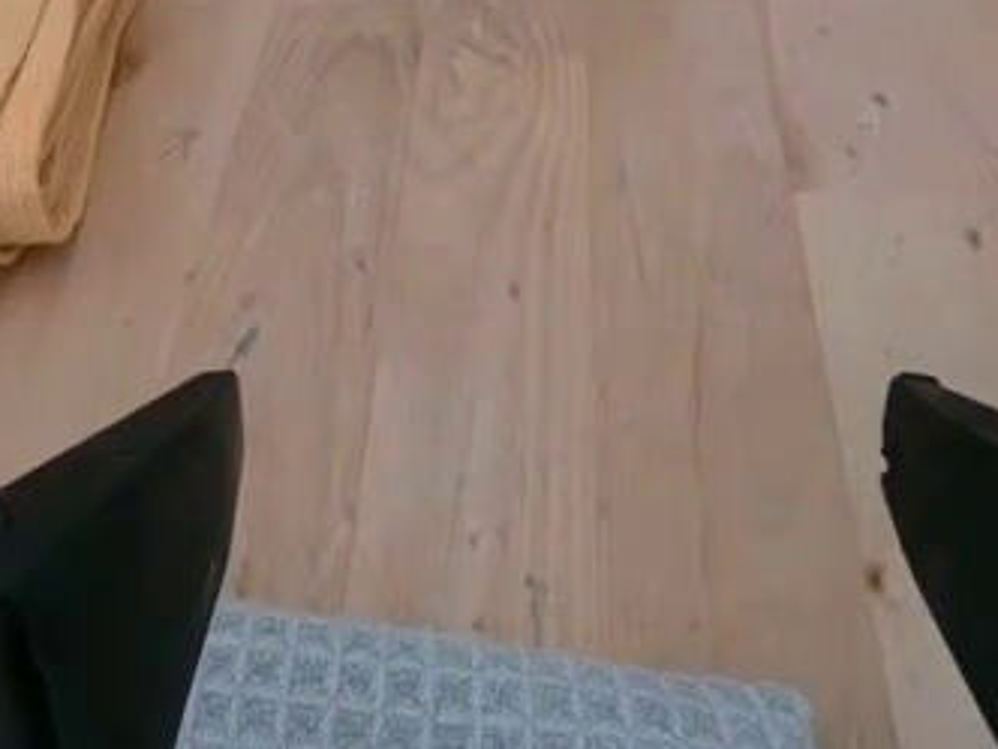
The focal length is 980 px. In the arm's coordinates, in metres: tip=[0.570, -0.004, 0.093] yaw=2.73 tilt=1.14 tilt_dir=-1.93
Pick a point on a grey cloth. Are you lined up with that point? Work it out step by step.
Grey cloth: pixel (335, 699)
Going straight down, the gripper lands at: (595, 686)
Offset right in the picture ≈ -0.039 m
Offset up in the picture ≈ -0.009 m
Picture right, in the arm's axes = (cos(yaw), sin(yaw)) = (cos(2.73), sin(2.73)) = (-0.916, 0.400)
Picture up, in the arm's axes = (-sin(yaw), cos(yaw)) = (-0.400, -0.916)
Move = offset right · picture right + offset up · picture up = -0.039 · (-0.916, 0.400) + (-0.009) · (-0.400, -0.916) = (0.039, -0.007) m
Goal = tip + move = (0.570, -0.004) + (0.039, -0.007) = (0.609, -0.011) m
Length of the move = √(0.039² + (-0.007)²) = 0.040 m
Lined up (within 0.02 m)? 0.040 ≥ 0.02, so no
